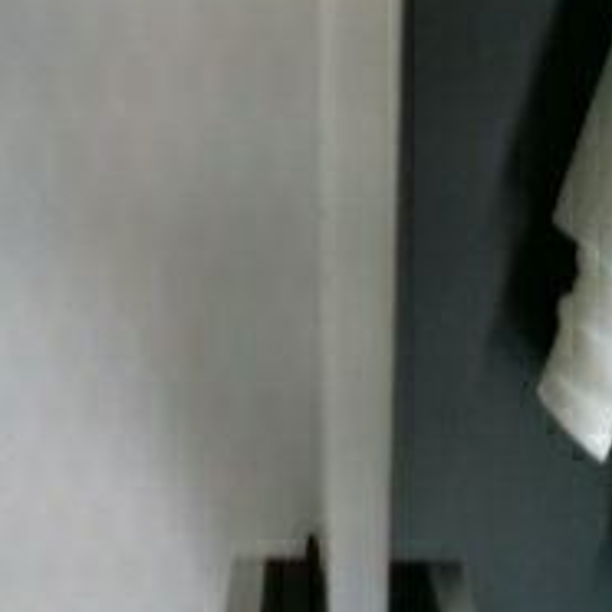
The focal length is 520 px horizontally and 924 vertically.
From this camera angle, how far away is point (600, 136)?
0.143m

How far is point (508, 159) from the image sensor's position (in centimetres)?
15.0

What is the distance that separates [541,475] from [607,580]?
0.035 metres

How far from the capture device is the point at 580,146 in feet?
0.491

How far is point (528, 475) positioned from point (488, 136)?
0.064 metres

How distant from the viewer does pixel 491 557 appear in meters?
0.171

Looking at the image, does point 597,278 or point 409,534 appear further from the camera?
point 409,534

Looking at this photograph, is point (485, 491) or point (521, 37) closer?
point (521, 37)

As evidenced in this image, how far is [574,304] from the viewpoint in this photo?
0.144 m

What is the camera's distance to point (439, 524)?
0.551ft

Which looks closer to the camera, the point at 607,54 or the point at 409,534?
the point at 607,54

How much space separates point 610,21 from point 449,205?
52mm

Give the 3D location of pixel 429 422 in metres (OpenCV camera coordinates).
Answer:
(0.039, 0.021, 0.162)

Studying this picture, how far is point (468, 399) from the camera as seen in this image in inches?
6.36

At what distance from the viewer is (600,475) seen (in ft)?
0.554

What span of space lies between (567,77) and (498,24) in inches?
0.88

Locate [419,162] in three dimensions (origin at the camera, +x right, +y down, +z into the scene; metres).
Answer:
(0.033, -0.023, 0.149)

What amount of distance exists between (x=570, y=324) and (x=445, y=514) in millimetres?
51

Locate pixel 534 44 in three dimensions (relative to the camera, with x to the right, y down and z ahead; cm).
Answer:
(6.4, -4.1, 14.5)

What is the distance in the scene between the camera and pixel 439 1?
5.59 inches
